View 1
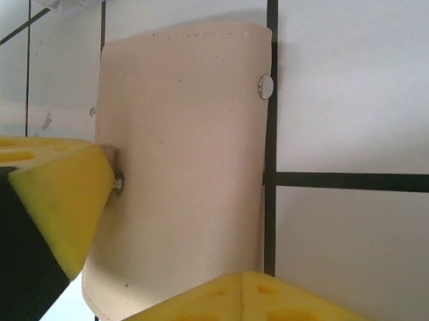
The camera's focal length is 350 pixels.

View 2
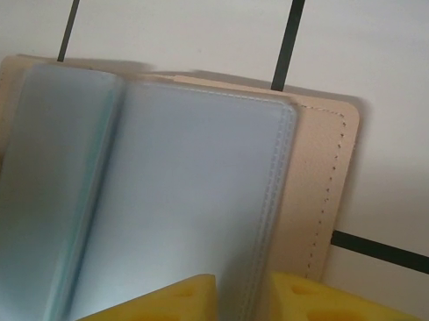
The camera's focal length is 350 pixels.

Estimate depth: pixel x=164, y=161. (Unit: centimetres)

about 11.1 cm

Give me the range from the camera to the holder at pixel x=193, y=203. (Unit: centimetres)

about 10.4 cm

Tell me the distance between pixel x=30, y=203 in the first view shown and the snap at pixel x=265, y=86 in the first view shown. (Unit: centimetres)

about 6.6 cm

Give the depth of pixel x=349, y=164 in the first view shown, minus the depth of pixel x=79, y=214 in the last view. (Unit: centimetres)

-3.7 cm

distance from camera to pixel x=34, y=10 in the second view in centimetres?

about 16.5 cm

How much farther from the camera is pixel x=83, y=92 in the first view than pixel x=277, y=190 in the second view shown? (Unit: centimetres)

8.7 cm

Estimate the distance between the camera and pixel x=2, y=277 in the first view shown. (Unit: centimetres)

about 8.3 cm

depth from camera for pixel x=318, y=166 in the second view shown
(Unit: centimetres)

about 9.4 cm

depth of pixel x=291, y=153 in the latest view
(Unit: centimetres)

about 9.7 cm

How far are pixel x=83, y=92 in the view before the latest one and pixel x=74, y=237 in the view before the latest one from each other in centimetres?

about 10.8 cm

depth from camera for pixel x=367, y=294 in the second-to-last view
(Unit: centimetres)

about 8.0 cm

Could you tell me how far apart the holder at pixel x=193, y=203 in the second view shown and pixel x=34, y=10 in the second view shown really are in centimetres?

about 12.8 cm

